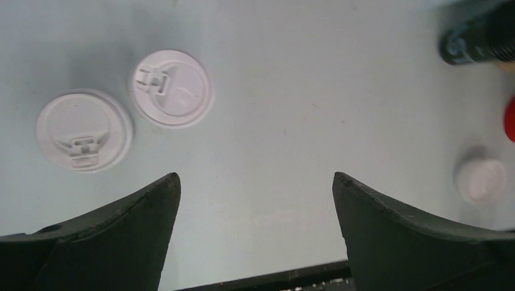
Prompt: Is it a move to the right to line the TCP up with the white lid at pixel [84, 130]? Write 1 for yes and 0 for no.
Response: 0

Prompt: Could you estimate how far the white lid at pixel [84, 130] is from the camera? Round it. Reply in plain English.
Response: It's roughly 27 cm from the lens.

